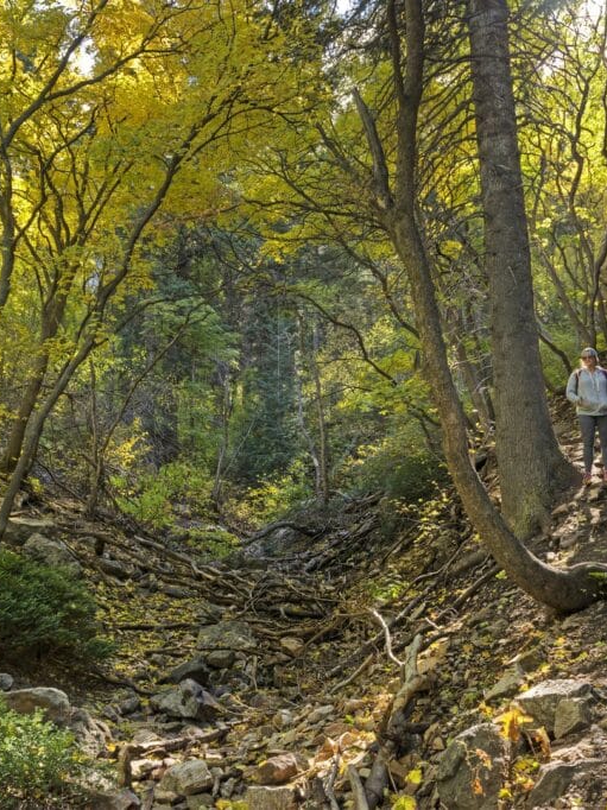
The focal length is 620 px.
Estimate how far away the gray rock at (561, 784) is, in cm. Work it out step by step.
Opposite edges: (527, 809), (578, 762)
Real span: about 29.8 cm
Span in the image = sqrt((578 - 527)^2 + (809 - 762)^2) = 69 px
Distance = focal length * real span / span in the image = 620 * 29.8 / 69 = 267.8 cm
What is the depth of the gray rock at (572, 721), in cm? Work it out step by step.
Opposite edges: (564, 698), (564, 738)
Real span: about 18.9 cm
Span in the image = 738 - 698 = 40 px
Distance = focal length * real span / span in the image = 620 * 18.9 / 40 = 292.9 cm
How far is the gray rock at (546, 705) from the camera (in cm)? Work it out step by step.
Opposite edges: (534, 722), (583, 679)
Real span: about 32.0 cm
Span in the image = sqrt((583 - 534)^2 + (722 - 679)^2) = 65 px
Distance = focal length * real span / span in the image = 620 * 32.0 / 65 = 305.2 cm
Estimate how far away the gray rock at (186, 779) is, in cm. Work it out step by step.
Opposite edges: (159, 786), (212, 774)
Real span: about 38.1 cm
Span in the image = sqrt((212 - 159)^2 + (786 - 774)^2) = 54 px
Distance = focal length * real span / span in the image = 620 * 38.1 / 54 = 437.4 cm
